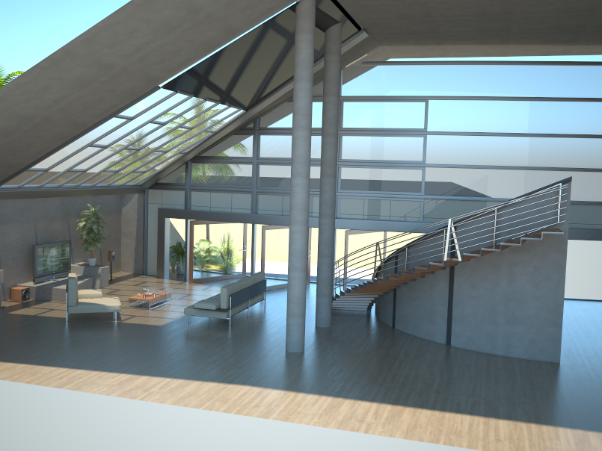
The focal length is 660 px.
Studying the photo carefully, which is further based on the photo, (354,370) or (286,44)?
(286,44)

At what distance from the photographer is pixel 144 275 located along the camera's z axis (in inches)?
863

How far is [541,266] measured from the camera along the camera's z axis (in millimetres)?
13042

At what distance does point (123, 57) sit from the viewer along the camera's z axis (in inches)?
451

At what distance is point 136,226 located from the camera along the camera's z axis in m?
22.1

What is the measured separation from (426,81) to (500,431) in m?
11.3

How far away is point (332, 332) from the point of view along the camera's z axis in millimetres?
14900

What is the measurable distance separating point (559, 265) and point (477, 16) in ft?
19.0

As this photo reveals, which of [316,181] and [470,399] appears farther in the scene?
[316,181]

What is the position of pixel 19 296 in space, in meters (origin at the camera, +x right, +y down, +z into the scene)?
(-7.29, 1.85, 17.02)

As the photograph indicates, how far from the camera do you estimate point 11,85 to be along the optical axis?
1055cm

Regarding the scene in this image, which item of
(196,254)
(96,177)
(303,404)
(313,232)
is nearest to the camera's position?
(303,404)

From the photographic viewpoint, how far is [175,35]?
38.1ft

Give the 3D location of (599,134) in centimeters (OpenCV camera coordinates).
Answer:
(794, -242, 1784)

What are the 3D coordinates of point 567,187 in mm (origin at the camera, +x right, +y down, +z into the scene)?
(5103, -736, 12806)

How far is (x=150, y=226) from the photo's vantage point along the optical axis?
71.6ft

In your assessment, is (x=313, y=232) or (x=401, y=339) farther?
(x=313, y=232)

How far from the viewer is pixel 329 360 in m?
12.7

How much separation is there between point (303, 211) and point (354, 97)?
6.89 meters

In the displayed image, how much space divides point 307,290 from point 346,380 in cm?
870

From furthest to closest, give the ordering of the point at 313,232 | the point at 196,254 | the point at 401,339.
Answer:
the point at 313,232, the point at 196,254, the point at 401,339

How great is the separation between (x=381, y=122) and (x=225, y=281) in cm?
706

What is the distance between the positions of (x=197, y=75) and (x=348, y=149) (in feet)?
20.6
